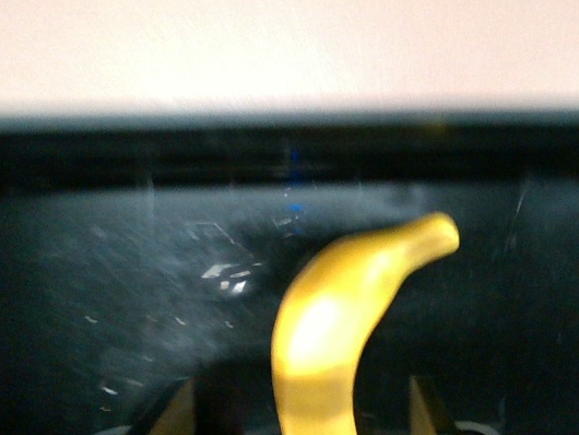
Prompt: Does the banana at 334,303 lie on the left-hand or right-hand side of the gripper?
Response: right

